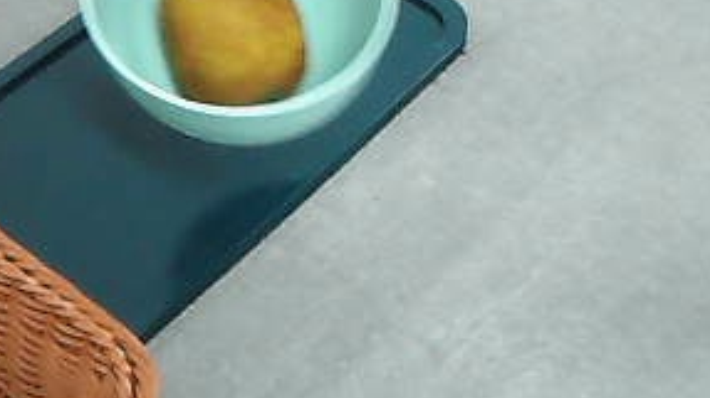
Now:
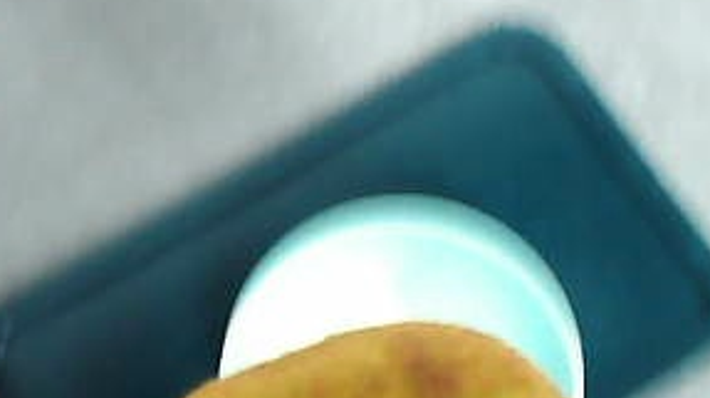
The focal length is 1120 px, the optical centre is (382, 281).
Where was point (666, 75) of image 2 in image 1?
out of view
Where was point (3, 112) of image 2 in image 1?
out of view
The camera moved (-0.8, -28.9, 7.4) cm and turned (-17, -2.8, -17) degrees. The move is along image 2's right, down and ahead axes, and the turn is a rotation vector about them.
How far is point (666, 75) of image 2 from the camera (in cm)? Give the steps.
In image 1: out of view, so can't triangulate
Estimated depth ~ 47.3 cm
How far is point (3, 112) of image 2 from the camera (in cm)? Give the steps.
In image 1: out of view, so can't triangulate
Estimated depth ~ 44.6 cm
